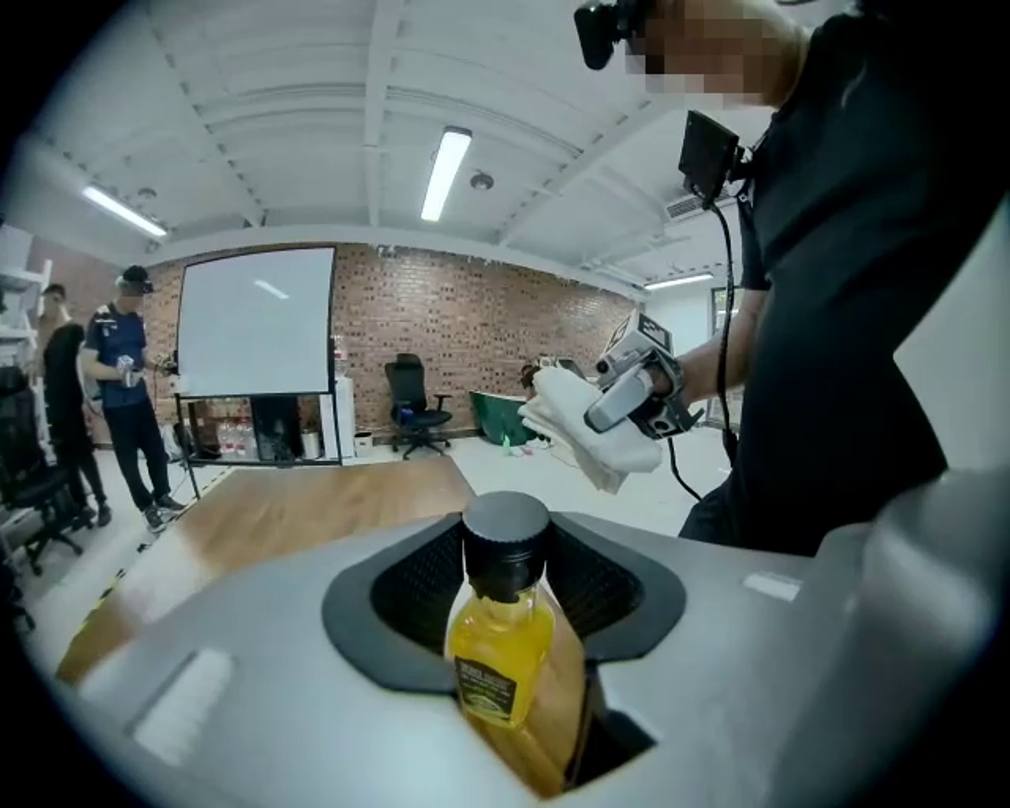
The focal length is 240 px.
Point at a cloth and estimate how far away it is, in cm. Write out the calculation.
Pixel: (576, 422)
Edges: (533, 382), (637, 472)
Apparent size = √((637 − 533)² + (472 − 382)²) = 138 px
Actual size ≈ 13.5 cm
Depth = focal length × actual size ÷ apparent size = 240 × 13.5 ÷ 138 = 23.5 cm
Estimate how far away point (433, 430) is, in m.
3.045
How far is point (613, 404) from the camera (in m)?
0.222
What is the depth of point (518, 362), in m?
3.517
